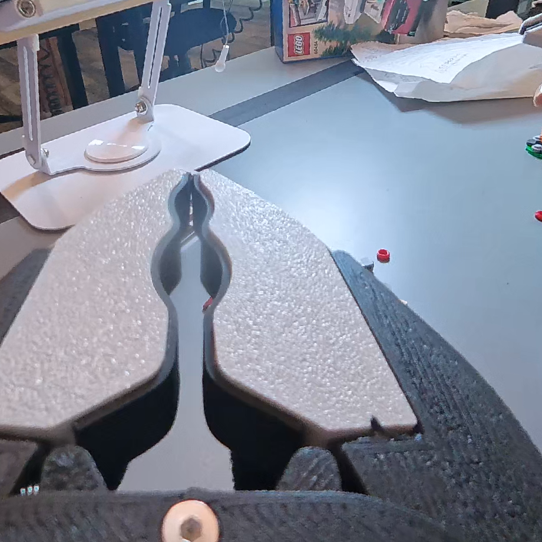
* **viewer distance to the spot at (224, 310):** 0.083 m
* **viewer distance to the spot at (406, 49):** 0.606 m
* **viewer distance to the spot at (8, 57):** 3.385 m
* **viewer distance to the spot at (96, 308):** 0.079 m
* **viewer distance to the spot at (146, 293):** 0.084 m
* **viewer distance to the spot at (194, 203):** 0.117 m
